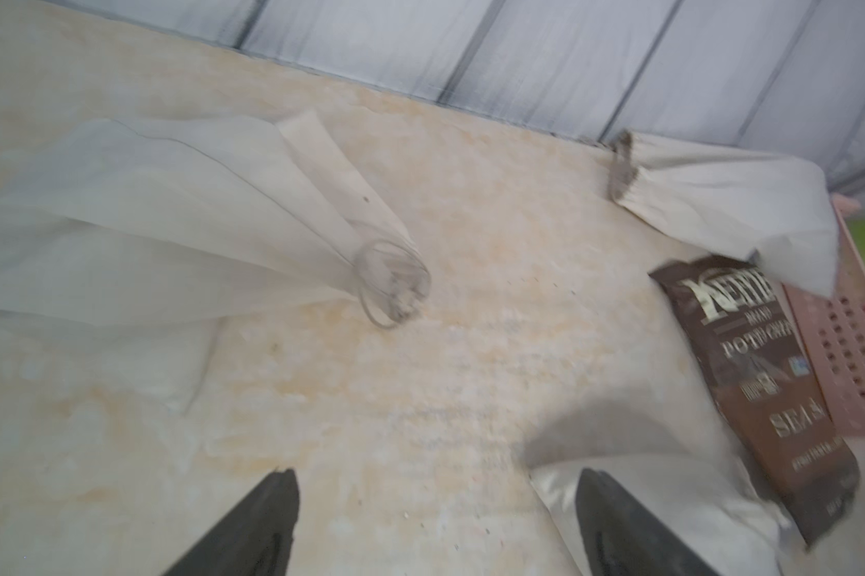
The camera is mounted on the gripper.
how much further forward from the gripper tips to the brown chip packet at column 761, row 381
~217 millimeters
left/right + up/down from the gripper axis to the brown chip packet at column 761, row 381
348 millimeters to the right, 157 millimeters down
